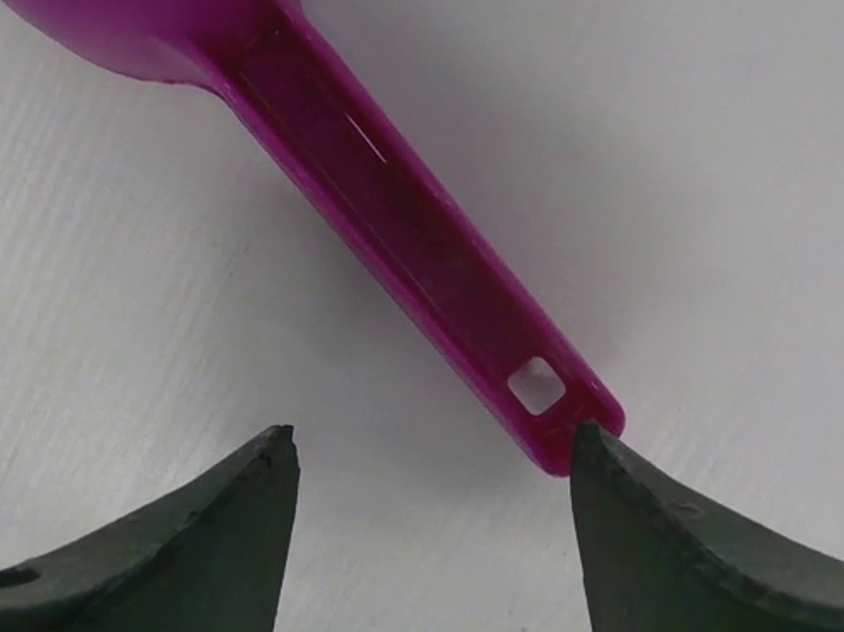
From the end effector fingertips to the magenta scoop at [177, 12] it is 89 millimetres.
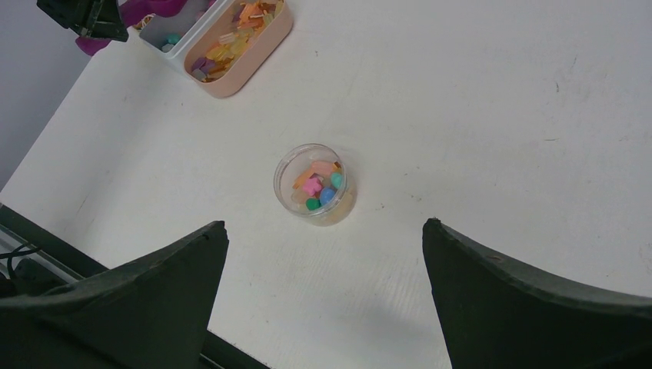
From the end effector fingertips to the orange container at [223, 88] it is 415 millimetres.
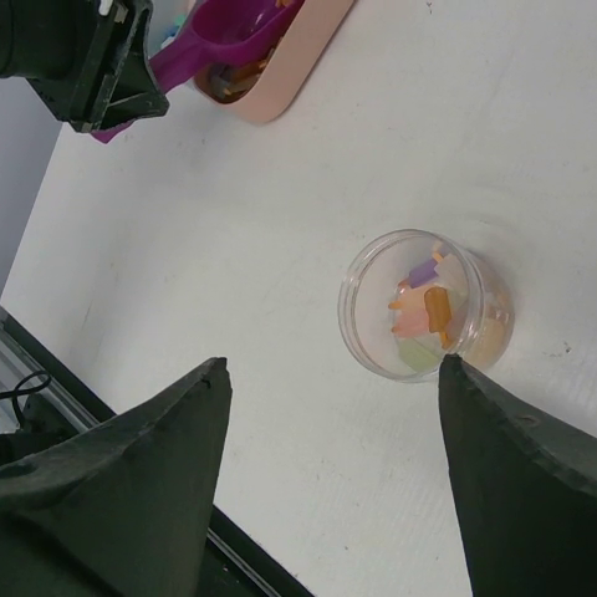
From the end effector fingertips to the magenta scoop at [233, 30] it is 381 millimetres.
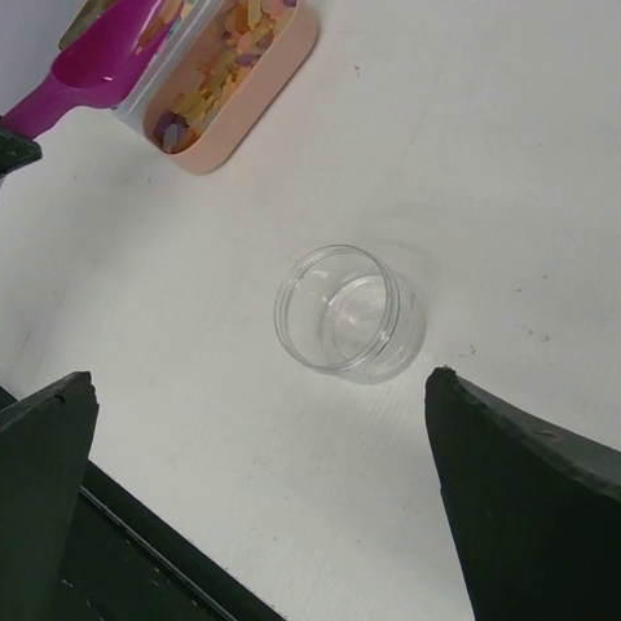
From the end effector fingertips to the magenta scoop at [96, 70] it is 379 millimetres.
